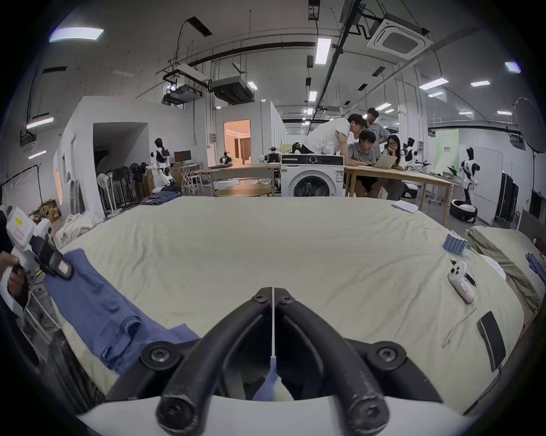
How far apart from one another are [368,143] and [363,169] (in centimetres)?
83.3

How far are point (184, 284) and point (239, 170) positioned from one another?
4.654ft

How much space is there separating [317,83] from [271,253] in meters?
9.151

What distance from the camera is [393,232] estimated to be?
509mm

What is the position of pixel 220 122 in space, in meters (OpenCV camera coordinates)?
(-2.131, -3.900, 5.653)

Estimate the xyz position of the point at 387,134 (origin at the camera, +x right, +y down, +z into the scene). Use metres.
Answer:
(1.818, -1.341, 1.929)

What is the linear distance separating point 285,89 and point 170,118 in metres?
5.775

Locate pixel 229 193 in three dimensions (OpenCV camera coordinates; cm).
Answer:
(-50.7, -28.9, 183.3)

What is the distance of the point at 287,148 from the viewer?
705.8cm

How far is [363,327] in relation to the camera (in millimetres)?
209

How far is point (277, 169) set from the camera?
1.524m

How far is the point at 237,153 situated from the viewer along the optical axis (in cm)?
640.7

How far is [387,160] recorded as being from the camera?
5.093ft

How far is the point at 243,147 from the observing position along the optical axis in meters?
6.318

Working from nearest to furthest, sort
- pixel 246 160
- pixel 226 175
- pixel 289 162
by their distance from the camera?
pixel 289 162
pixel 226 175
pixel 246 160

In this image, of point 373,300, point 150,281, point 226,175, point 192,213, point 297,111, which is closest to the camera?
point 373,300

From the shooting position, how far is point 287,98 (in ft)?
22.832

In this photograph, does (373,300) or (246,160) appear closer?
(373,300)

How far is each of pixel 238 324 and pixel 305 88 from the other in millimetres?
9392

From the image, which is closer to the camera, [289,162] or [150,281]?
[150,281]

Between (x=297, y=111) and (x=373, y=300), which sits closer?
(x=373, y=300)

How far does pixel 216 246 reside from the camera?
1.551 feet

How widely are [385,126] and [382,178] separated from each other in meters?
6.573
